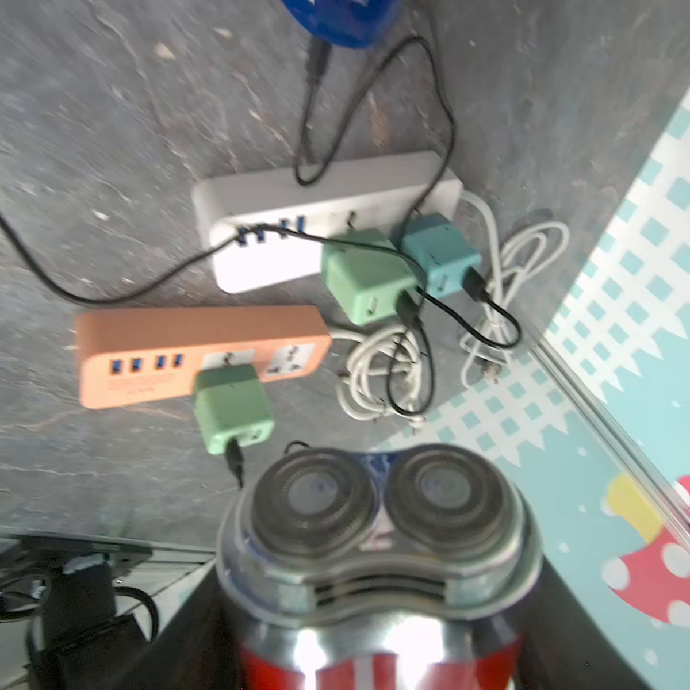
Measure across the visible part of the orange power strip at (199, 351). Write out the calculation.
Real size ≈ 15.9 cm
Edges: (77, 360), (330, 343)
Size in pixels = √((330 - 77)² + (360 - 343)²) = 254 px
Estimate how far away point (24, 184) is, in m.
0.16
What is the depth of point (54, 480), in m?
0.30
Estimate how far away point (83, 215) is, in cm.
17.6
